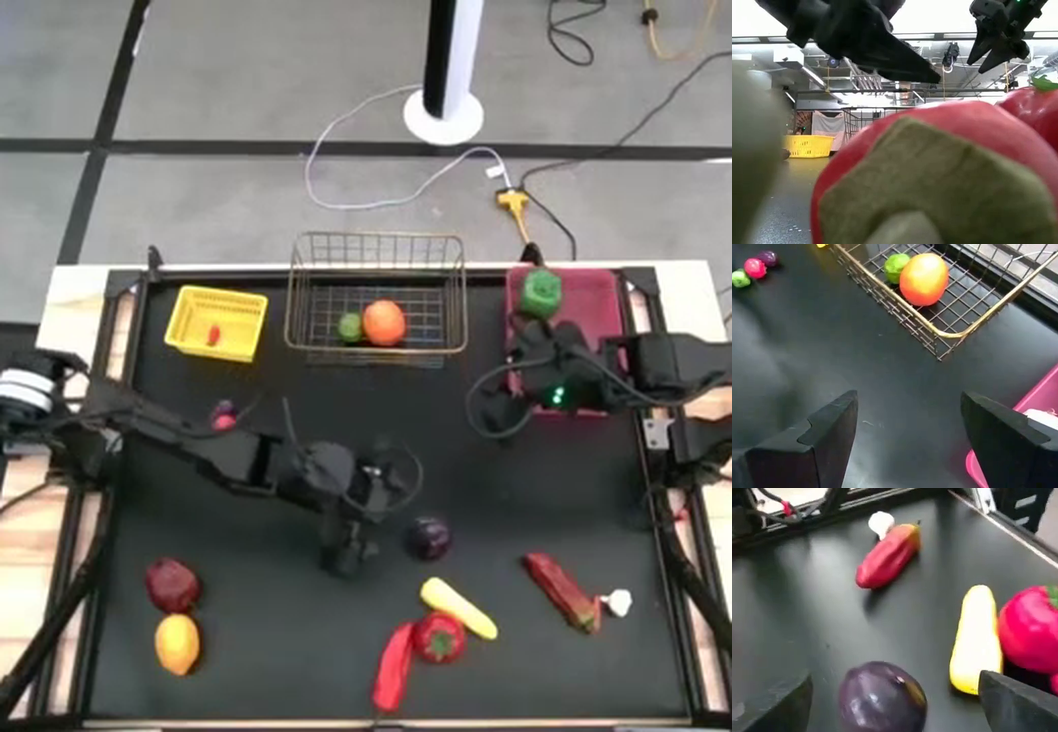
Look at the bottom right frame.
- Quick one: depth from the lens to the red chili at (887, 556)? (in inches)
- 12.7 inches
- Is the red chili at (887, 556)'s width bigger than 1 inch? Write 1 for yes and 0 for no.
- 1
